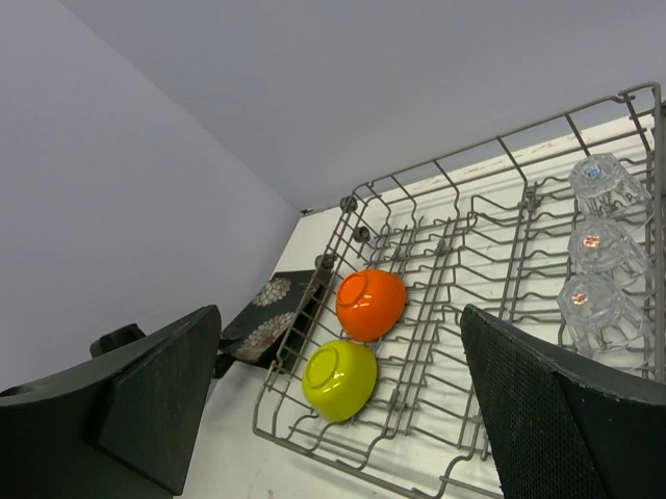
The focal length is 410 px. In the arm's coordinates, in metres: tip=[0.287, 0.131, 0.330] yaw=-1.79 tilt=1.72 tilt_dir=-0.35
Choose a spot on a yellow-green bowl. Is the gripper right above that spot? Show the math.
Yellow-green bowl: pixel (340, 371)
Where the gripper would land: below the image
Gap right in the image ≈ -0.223 m
Gap up in the image ≈ 0.210 m
Image right, in the arm's axes = (cos(yaw), sin(yaw)) = (cos(-1.79), sin(-1.79)) = (-0.217, -0.976)
Image up, in the arm's axes = (-sin(yaw), cos(yaw)) = (0.976, -0.217)
Move = gap right * image right + gap up * image up = -0.223 * (-0.217, -0.976) + 0.210 * (0.976, -0.217) = (0.253, 0.172) m
Target = tip + move = (0.287, 0.131) + (0.253, 0.172) = (0.540, 0.303) m
Distance to move = sqrt(0.253^2 + 0.172^2) = 0.306 m
Lined up (within 0.02 m)? 0.306 >= 0.02, so no
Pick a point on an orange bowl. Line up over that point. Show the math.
Orange bowl: pixel (370, 298)
Where the gripper would land: below the image
Gap right in the image ≈ -0.165 m
Gap up in the image ≈ 0.301 m
Image right, in the arm's axes = (cos(yaw), sin(yaw)) = (cos(-1.79), sin(-1.79)) = (-0.217, -0.976)
Image up, in the arm's axes = (-sin(yaw), cos(yaw)) = (0.976, -0.217)
Move = gap right * image right + gap up * image up = -0.165 * (-0.217, -0.976) + 0.301 * (0.976, -0.217) = (0.330, 0.096) m
Target = tip + move = (0.287, 0.131) + (0.330, 0.096) = (0.617, 0.227) m
Distance to move = sqrt(0.330^2 + 0.096^2) = 0.344 m
Lined up before the move (within 0.02 m)? 0.344 >= 0.02, so no
